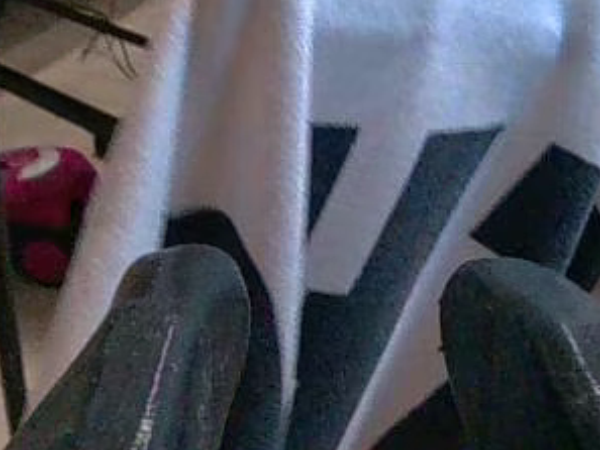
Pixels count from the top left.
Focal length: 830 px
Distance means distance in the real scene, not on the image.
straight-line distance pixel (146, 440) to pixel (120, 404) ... 0.005 m
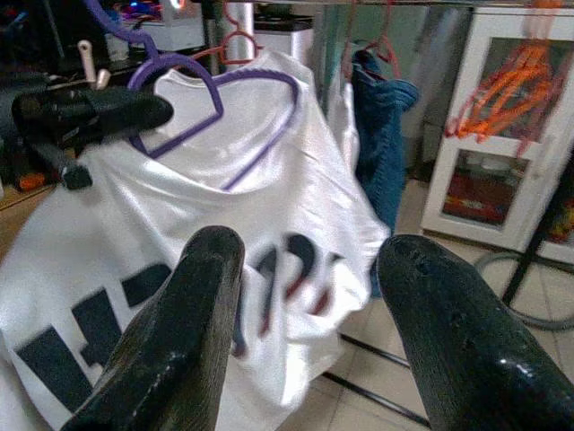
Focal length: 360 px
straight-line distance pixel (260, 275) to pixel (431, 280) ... 0.345 m
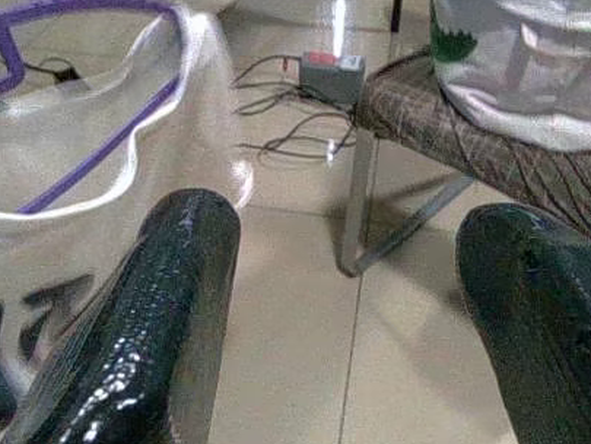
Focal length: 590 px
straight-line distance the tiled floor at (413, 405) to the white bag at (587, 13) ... 0.582 m
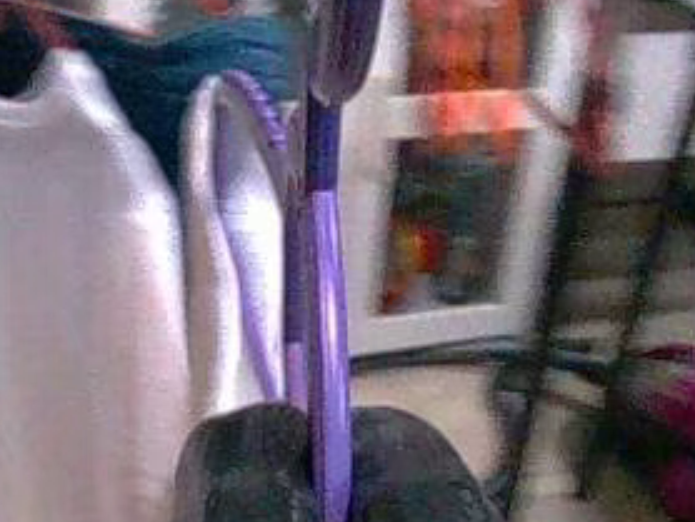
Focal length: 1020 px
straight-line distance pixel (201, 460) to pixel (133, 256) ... 0.344 m
